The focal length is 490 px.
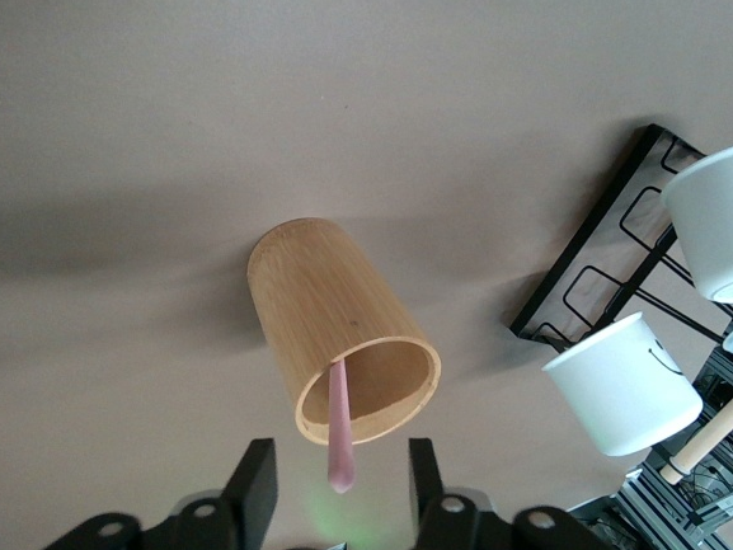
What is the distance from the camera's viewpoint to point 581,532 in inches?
3.98

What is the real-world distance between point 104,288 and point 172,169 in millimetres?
88

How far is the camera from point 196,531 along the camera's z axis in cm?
10.6

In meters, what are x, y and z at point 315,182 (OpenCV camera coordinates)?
(-0.032, -0.059, 0.314)

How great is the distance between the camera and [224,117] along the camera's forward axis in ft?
0.89

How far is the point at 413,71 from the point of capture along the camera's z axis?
0.30m

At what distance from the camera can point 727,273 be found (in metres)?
0.31

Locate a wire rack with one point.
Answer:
[601,241]

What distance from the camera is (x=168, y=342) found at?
0.34 m

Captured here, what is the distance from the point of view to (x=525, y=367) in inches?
21.16

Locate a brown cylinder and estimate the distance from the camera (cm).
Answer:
(336, 332), 23.9 cm

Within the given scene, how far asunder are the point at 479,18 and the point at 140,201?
22.7cm

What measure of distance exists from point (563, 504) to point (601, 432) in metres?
0.58

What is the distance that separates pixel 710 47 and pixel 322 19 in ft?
1.04

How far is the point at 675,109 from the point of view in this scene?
403 mm

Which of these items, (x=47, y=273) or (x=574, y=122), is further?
(x=574, y=122)

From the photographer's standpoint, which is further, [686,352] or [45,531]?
[686,352]

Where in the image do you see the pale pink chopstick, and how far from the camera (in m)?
(337, 424), 0.175 m

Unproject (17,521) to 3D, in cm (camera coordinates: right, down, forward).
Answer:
(-27.0, 19.1, 37.9)

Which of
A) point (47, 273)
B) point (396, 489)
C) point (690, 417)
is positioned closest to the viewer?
point (47, 273)
